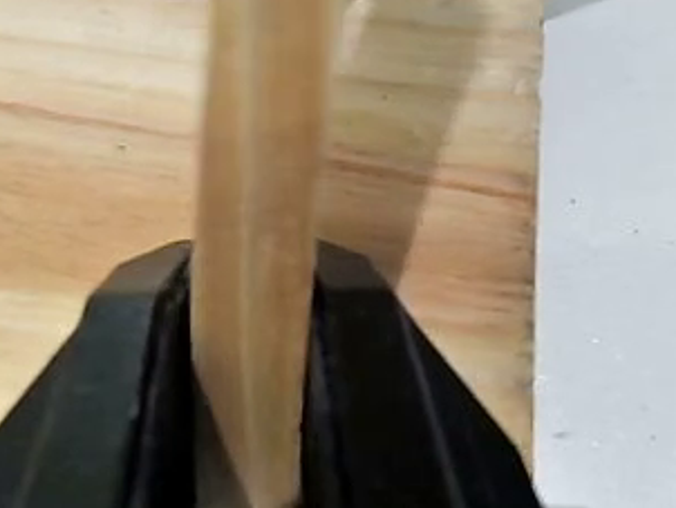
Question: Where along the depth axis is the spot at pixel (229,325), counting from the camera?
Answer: Looks like 6.7 centimeters.

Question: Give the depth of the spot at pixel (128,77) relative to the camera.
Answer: 12.4 centimeters, roughly.

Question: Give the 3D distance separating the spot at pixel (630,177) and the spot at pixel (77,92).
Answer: The distance is about 10.6 centimeters.

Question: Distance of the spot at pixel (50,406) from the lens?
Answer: It's roughly 6.0 centimeters from the lens.

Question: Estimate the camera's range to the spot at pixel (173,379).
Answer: It's about 6.5 centimeters away.

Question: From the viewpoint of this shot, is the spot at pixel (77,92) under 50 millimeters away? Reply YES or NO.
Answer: NO.

